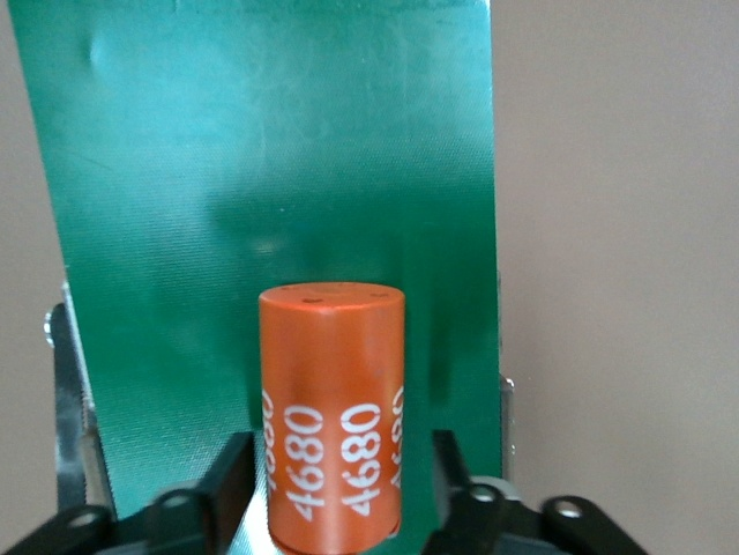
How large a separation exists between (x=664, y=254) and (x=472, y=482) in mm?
201

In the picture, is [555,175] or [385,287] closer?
[385,287]

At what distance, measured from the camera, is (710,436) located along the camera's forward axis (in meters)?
0.276

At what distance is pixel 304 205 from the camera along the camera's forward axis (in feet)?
0.496

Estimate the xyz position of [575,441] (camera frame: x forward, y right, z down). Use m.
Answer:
(0.265, 0.121, 0.094)

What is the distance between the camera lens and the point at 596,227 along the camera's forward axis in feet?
0.797

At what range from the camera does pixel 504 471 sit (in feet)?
0.591

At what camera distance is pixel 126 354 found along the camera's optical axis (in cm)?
15.4

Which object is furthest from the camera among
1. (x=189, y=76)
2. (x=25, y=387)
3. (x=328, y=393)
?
(x=25, y=387)

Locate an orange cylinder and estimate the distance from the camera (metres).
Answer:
(333,416), 0.120 metres

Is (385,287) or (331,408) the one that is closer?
(331,408)

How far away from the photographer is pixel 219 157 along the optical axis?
145 mm

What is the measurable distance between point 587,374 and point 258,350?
0.194 metres

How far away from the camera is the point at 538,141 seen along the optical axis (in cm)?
23.1

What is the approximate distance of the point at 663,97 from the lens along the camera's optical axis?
235mm

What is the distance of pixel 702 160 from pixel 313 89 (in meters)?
0.224

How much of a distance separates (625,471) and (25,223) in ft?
1.164

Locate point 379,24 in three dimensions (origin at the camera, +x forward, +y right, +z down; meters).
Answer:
(0.143, 0.002, -0.083)
